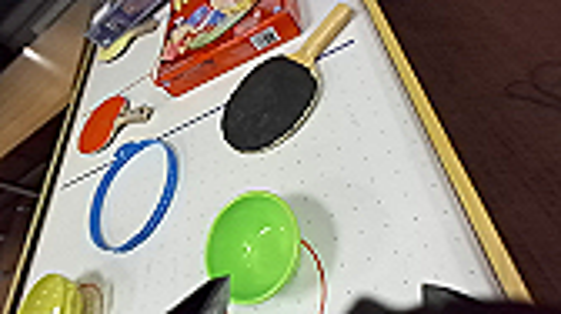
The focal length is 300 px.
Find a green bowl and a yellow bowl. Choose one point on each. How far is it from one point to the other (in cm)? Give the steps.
Green bowl: at (248, 245), depth: about 34.4 cm
Yellow bowl: at (51, 298), depth: about 46.1 cm
Difference across the image: about 33.5 cm
Depth difference = 46.1 - 34.4 = 11.7 cm
Straight-line distance = sqrt(difference across the image^2 + depth difference^2) = sqrt(33.5^2 + 11.7^2) = 35.5 cm
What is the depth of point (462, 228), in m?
0.252
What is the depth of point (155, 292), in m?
0.398
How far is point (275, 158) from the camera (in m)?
0.392
